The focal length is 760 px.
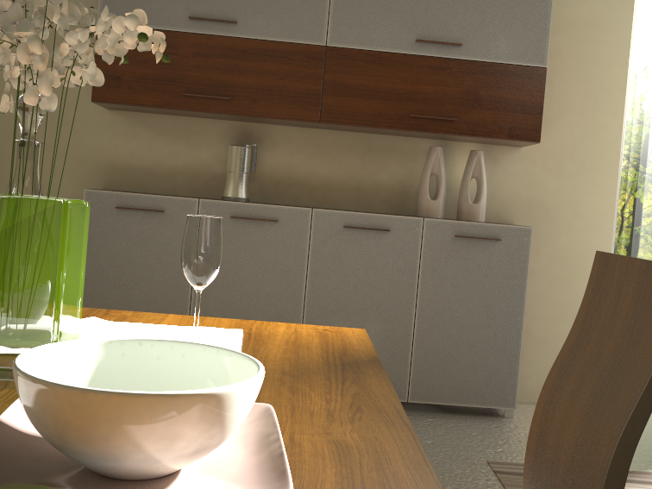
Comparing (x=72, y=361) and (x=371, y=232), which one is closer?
(x=72, y=361)

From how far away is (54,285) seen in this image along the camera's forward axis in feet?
3.42

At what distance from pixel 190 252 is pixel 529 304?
3362mm

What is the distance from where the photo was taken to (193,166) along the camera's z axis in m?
4.24

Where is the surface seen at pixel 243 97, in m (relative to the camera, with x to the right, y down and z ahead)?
(-0.42, -0.75, 3.89)

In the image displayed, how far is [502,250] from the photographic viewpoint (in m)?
3.98

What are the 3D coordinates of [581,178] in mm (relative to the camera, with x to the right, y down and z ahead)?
(1458, -374, 4315)

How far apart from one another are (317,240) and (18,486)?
3300mm

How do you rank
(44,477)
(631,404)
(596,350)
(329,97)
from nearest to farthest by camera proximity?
(44,477) < (631,404) < (596,350) < (329,97)

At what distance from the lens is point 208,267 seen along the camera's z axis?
4.31 ft

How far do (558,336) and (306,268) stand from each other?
5.07ft

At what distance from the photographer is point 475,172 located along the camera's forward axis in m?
4.11

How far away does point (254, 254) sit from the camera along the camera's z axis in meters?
3.94

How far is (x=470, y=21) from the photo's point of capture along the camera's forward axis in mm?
3899

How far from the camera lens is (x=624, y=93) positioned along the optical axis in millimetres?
4290

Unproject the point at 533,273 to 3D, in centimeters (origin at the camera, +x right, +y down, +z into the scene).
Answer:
(118, 17, 434)

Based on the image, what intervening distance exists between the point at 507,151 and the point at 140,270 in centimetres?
211

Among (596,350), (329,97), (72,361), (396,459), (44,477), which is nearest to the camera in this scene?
(44,477)

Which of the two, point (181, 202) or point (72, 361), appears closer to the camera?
point (72, 361)

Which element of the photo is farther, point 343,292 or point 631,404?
point 343,292

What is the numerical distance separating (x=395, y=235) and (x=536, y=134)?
2.97ft

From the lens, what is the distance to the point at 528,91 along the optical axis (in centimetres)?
393

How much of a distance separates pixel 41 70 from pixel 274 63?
9.68 feet
